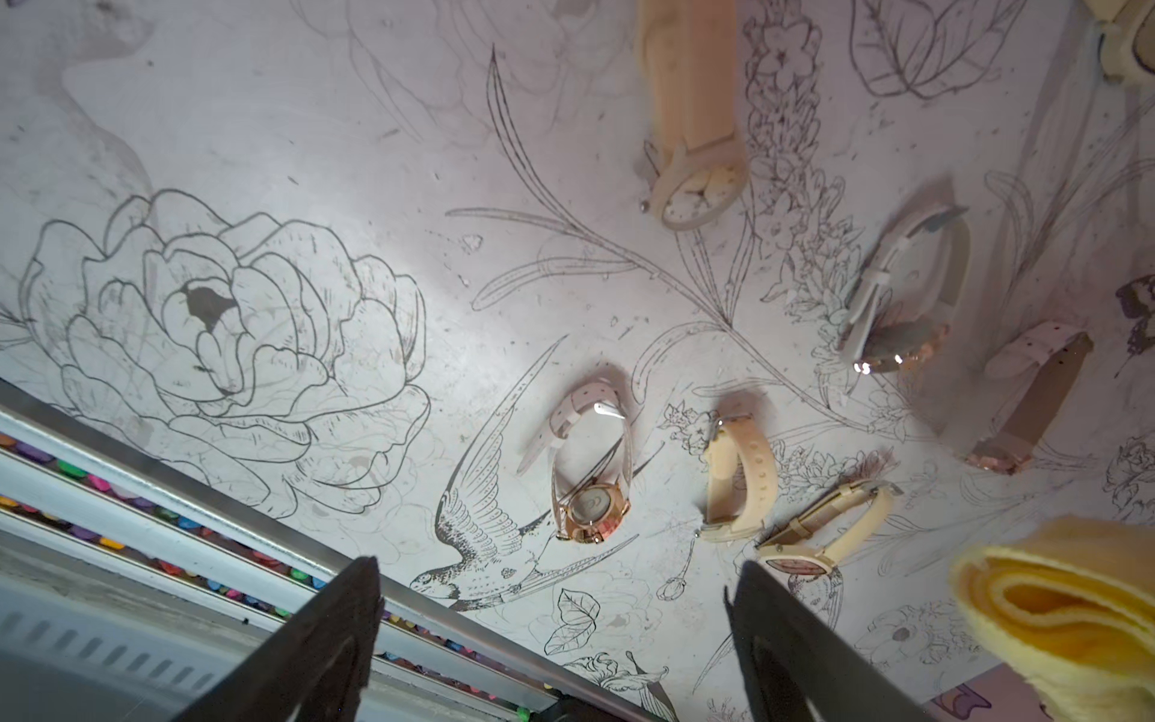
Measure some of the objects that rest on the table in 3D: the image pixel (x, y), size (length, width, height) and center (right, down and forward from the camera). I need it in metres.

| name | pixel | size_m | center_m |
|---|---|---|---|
| wristwatch | [595, 509] | [0.078, 0.048, 0.028] | [0.004, 0.048, 0.188] |

